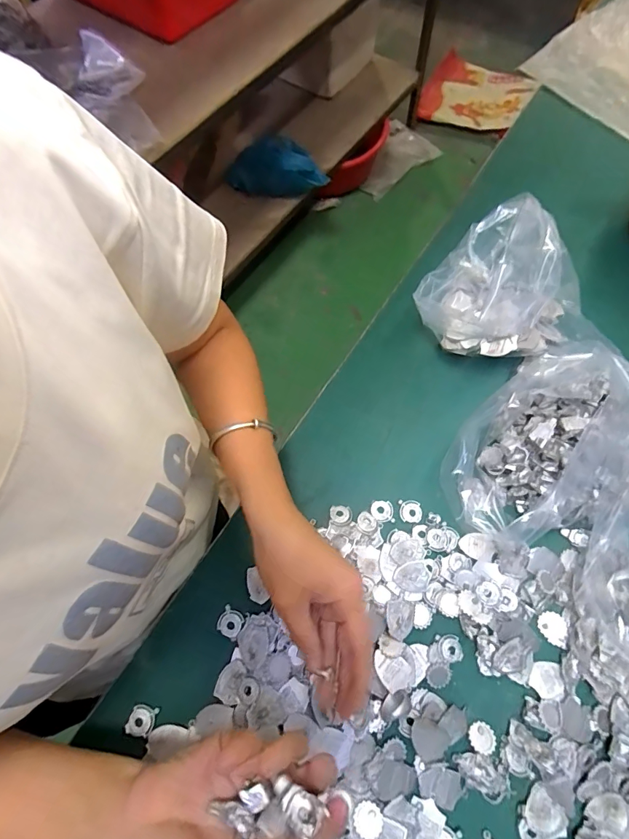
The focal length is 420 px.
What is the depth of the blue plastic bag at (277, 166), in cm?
122.5
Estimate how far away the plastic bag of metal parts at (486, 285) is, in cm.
44.0
